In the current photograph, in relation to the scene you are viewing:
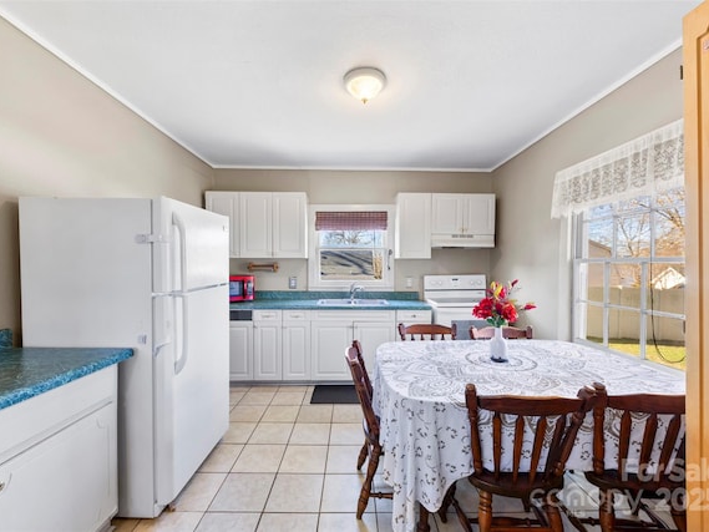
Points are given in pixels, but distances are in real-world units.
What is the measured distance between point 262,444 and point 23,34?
2.79 metres

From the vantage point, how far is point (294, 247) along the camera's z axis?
3.82 m

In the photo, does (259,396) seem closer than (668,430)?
No

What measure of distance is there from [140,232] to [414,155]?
2766 millimetres

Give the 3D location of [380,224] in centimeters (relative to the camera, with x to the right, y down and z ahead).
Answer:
(31, -49, 397)

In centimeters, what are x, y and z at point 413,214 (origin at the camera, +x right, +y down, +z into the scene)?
(67, -59, 383)

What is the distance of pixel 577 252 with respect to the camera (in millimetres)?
2591

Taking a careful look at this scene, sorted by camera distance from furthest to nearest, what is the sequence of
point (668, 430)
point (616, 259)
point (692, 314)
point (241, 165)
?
point (241, 165), point (616, 259), point (668, 430), point (692, 314)

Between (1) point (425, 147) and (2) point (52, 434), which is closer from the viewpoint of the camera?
(2) point (52, 434)

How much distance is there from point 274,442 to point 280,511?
0.69 metres

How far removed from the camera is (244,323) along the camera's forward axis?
344 cm

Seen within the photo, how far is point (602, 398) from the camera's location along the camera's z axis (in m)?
1.19

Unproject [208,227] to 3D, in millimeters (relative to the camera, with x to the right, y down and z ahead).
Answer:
(-941, -248, 2113)

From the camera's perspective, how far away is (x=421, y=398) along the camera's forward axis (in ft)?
4.46

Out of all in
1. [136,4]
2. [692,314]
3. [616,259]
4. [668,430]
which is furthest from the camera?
[616,259]

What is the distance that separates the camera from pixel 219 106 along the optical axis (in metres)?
2.45

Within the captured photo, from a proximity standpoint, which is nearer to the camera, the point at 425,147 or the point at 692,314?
the point at 692,314

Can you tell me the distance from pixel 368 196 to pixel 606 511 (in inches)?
133

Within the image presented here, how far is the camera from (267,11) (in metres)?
1.53

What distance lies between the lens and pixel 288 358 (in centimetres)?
346

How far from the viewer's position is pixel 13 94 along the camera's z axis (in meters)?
1.61

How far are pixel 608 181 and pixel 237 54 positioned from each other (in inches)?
94.3

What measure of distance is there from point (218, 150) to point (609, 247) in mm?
3553
